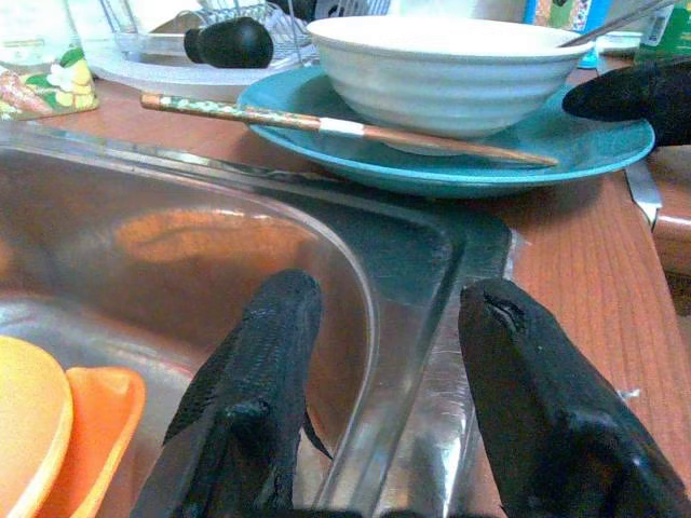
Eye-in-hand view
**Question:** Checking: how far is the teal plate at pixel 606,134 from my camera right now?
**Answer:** 9.9 in, roughly.

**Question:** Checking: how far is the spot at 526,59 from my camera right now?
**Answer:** 7.7 in, roughly.

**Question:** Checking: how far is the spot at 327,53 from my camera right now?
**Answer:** 8.8 in, roughly.

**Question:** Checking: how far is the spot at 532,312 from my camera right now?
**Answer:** 3.1 in, roughly.

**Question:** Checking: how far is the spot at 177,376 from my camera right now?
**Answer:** 12.4 in, roughly.

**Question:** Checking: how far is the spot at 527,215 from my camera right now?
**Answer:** 8.7 in, roughly.

